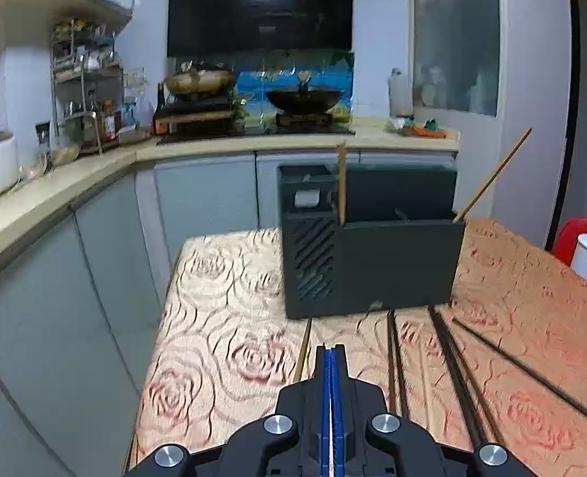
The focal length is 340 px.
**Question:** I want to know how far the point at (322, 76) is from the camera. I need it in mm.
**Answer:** 1574 millimetres or so.

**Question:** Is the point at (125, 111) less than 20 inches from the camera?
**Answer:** no

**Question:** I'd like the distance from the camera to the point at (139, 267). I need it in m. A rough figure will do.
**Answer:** Approximately 1.17 metres.

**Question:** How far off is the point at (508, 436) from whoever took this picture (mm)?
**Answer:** Looks like 210 millimetres.

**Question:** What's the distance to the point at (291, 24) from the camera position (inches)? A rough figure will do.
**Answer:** It's roughly 54 inches from the lens.

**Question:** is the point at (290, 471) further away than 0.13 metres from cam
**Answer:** no

